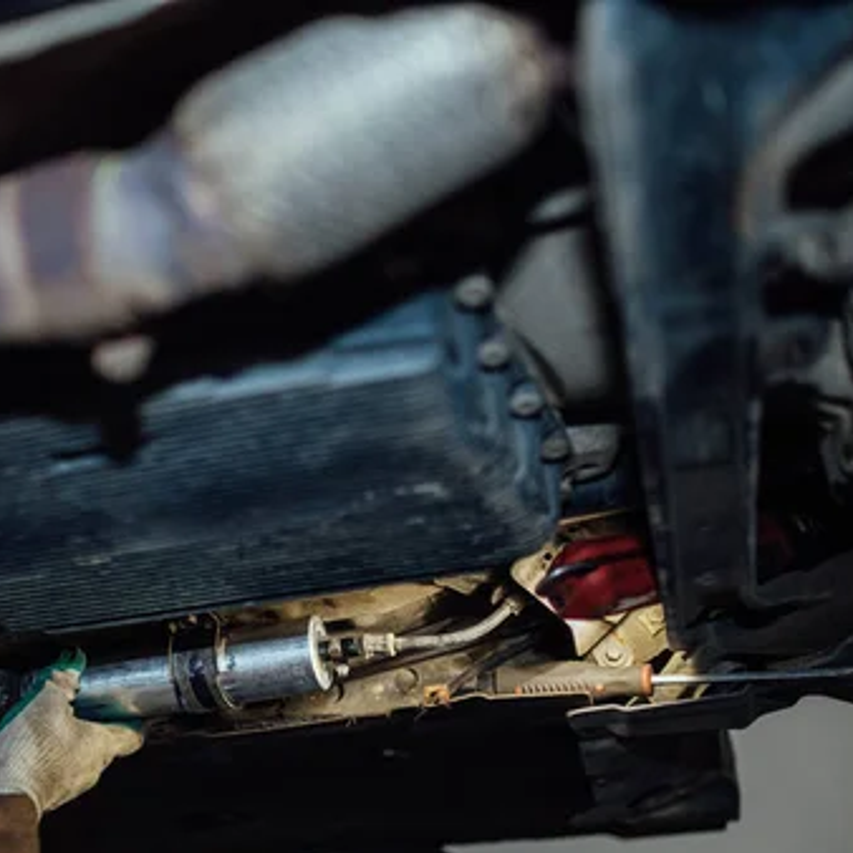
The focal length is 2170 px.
**Question:** Please determine whether the red component near 599,579 is closer to the camera than point 546,319.
**Answer:** no

**Question:** Could you estimate how far the metal ribbed panel near 228,485 is from the camera?
**Answer:** Roughly 1.33 m from the viewpoint.

**Question:** i need the depth for point 102,102
**Answer:** Estimated at 1.17 m.

